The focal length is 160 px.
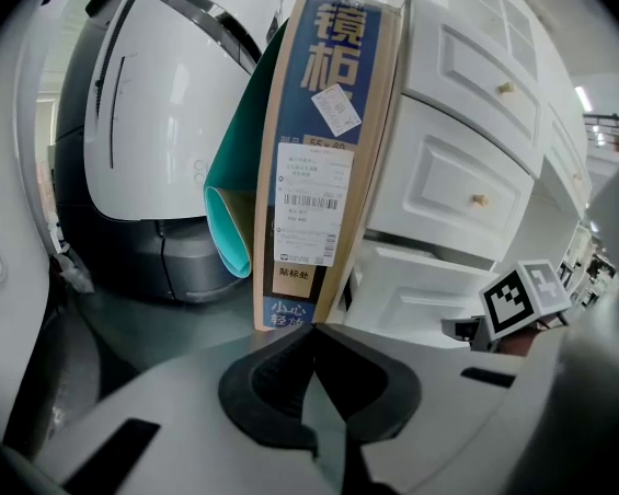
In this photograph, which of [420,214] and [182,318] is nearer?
[420,214]

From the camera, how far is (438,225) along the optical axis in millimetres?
246

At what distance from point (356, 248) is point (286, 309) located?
18.9 cm

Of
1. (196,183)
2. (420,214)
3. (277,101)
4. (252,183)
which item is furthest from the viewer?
(252,183)

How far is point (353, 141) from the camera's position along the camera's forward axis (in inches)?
7.42

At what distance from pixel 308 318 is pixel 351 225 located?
0.221 meters

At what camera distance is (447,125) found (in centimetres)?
17.1

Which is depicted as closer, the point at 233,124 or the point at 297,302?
the point at 233,124

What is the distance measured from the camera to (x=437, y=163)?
7.94 inches

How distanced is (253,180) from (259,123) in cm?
13.2

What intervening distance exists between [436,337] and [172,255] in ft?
1.844

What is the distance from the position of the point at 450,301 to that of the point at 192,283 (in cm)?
50.7

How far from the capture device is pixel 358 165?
0.202 metres

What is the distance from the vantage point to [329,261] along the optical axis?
27.2 cm

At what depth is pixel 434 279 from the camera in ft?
0.670

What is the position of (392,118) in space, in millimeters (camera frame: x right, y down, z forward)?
(119, -185, 186)

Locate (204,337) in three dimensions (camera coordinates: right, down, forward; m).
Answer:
(-0.253, 0.218, 0.333)

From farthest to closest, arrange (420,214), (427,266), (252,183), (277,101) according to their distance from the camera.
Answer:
1. (252,183)
2. (420,214)
3. (427,266)
4. (277,101)

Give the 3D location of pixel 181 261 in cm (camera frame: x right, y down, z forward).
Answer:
(-26.6, 2.9, 29.5)

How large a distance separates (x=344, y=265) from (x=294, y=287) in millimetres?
101

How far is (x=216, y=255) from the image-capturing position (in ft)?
1.067

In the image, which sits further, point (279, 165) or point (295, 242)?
point (295, 242)

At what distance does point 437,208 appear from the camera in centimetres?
23.4
